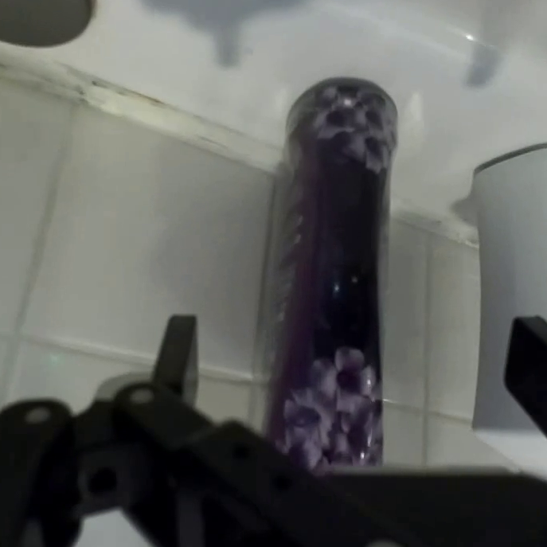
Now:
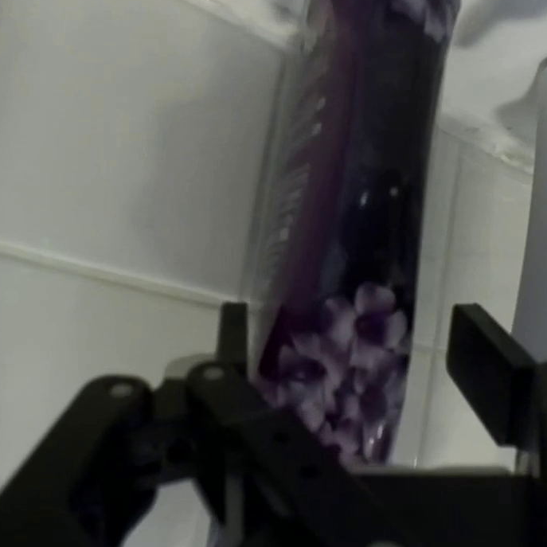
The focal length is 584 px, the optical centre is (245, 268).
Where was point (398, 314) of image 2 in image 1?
[368, 369]
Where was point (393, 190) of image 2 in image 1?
[354, 278]
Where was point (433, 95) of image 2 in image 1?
[382, 208]
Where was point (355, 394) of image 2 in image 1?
[343, 433]
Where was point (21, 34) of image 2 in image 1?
[77, 183]
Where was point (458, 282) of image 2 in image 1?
[439, 352]
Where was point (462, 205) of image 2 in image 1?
[436, 285]
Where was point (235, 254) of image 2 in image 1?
[247, 337]
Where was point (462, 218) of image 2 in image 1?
[437, 296]
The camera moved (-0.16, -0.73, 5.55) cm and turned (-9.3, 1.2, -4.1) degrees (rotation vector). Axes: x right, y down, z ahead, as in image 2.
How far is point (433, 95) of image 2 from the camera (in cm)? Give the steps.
Match in image 1: (382, 208)
Lens distortion: small
With the camera's turn undone = (382, 208) rotated by (9.3, -1.2, 4.1) degrees = (380, 120)
Disparity in x = 380 − 433 = -53 px
Pixels from centre = 380 − 245 = 135 px
Depth = (focal length × move right − pixels from centre × move ahead) / disparity = (584 × (-0.16) − 135 × 5.55) / (-53) = (-93.44 − 749.25) / (-53) = -842.69 / (-53) = 15.9 cm
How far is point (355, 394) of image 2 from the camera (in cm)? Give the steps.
Match in image 1: (343, 433)
Lens distortion: small
With the camera's turn undone = (343, 433) rotated by (9.3, -1.2, 4.1) degrees = (319, 340)
Disparity in y = 340 − 394 = -54 px
Pixels from centre = 340 − 268 = 72 px
Depth = (focal length × move down − pixels from centre × move ahead) / disparity = (584 × (-0.73) − 72 × 5.55) / (-54) = (-426.32 − 399.6) / (-54) = -825.92 / (-54) = 15.3 cm
